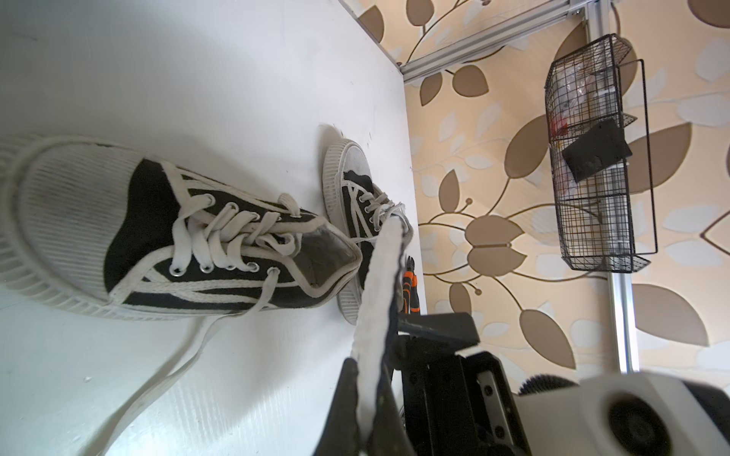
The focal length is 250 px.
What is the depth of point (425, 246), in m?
0.744
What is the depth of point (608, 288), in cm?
54.8
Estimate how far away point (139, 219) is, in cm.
14.2
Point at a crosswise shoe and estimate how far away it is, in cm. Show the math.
Pixel: (127, 238)
Opposite edges: (167, 317), (184, 169)
Apparent span = sqrt((184 - 167)^2 + (317 - 169)^2) = 149 px
Physical span: about 8.6 cm
Depth = focal length * physical span / apparent span = 250 * 8.6 / 149 = 14.4 cm
